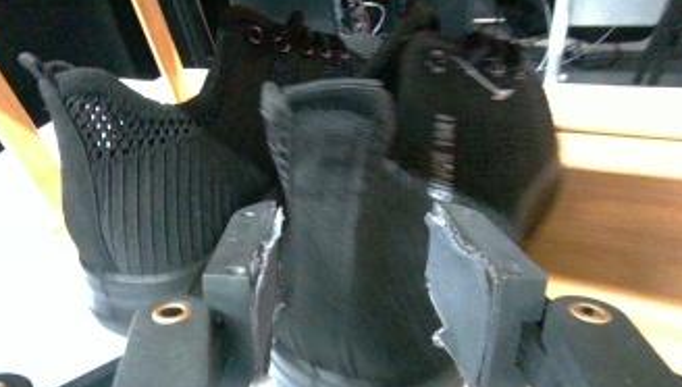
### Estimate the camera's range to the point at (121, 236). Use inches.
7 inches

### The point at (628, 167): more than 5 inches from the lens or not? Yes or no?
yes

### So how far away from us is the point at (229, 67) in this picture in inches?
8 inches

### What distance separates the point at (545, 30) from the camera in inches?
65 inches

